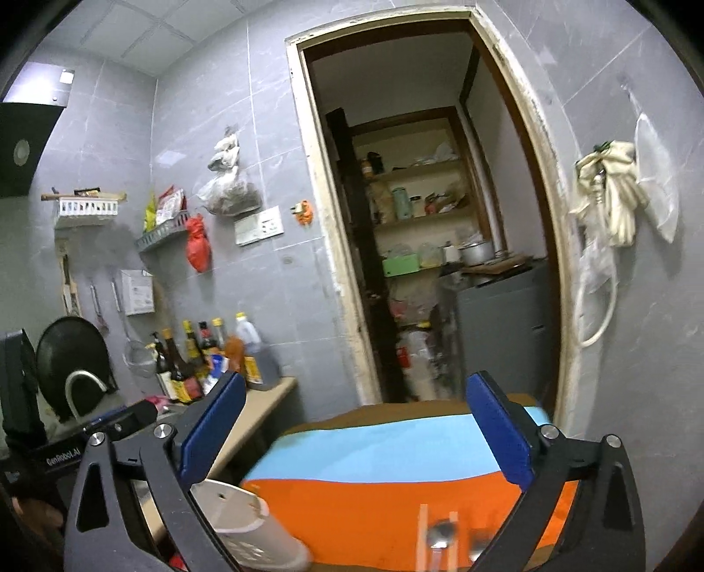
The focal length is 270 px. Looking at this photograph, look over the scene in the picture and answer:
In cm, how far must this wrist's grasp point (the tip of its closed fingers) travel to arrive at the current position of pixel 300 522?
34.1

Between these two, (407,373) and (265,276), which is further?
(407,373)

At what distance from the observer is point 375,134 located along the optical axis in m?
1.876

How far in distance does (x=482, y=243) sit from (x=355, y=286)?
0.877m

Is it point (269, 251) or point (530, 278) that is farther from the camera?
point (530, 278)

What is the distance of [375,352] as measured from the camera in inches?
35.50

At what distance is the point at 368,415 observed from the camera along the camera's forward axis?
1.808 ft

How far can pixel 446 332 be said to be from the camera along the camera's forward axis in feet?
4.816

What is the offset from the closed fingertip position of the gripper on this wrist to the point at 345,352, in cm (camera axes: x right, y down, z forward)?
(-2.8, 13.4, 69.6)

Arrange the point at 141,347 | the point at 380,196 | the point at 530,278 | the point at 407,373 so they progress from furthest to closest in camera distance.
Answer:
the point at 380,196 → the point at 407,373 → the point at 530,278 → the point at 141,347

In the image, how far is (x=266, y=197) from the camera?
0.781m

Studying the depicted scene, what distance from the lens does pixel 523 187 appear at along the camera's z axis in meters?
1.102

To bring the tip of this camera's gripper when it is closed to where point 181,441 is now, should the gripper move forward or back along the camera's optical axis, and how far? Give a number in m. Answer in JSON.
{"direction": "back", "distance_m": 0.067}

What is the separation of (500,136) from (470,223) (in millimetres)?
844

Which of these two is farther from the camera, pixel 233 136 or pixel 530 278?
pixel 530 278

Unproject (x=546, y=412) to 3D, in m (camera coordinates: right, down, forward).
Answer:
(0.846, 0.508, 0.886)

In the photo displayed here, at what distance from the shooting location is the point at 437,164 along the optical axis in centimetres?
182.7

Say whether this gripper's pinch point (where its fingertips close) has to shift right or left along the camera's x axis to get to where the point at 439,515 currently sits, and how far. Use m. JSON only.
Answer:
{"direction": "right", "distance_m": 0.113}

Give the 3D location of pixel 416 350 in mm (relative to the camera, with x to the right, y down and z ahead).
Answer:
(404, 347, 1684)

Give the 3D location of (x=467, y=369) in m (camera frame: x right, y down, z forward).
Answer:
(0.513, 0.327, 1.114)

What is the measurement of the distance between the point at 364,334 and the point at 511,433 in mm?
776

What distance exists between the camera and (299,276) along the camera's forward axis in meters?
0.808

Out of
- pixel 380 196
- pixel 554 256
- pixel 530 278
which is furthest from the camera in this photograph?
pixel 380 196

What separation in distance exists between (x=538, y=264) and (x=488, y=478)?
1047 mm

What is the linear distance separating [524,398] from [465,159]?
1787mm

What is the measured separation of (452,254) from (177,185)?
174.0 centimetres

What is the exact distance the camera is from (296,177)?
2.468 feet
